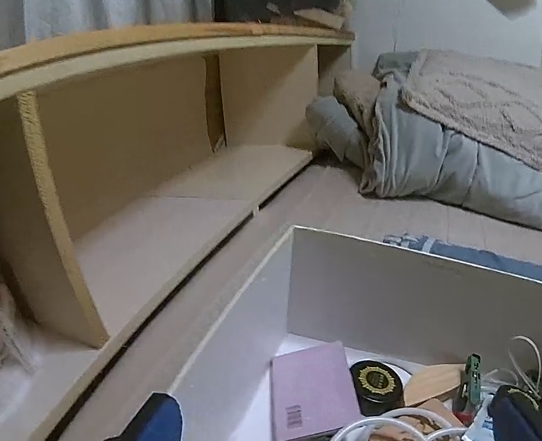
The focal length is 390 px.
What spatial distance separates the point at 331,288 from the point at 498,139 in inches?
20.68

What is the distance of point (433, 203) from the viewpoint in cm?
68.4

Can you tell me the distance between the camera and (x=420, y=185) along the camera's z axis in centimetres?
66.9

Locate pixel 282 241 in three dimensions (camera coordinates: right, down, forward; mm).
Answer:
(9, 16, 296)

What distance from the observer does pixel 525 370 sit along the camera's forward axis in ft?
0.89

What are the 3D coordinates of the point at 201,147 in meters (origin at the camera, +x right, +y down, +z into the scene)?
(-0.166, -0.174, 0.899)

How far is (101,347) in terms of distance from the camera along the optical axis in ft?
1.11

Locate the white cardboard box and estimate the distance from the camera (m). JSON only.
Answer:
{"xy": [438, 292], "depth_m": 0.288}

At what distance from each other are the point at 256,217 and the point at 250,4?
25.11 inches

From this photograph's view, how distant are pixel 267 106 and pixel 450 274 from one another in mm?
703

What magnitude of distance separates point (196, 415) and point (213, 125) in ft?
2.72

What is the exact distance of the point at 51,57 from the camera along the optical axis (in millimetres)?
252

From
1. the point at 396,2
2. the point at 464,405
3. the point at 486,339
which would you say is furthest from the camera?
the point at 396,2

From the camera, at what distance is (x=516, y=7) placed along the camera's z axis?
812 millimetres

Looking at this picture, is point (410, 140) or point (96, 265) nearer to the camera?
point (96, 265)

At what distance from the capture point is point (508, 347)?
0.28 m

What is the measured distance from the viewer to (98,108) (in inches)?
23.31

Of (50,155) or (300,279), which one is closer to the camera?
(300,279)
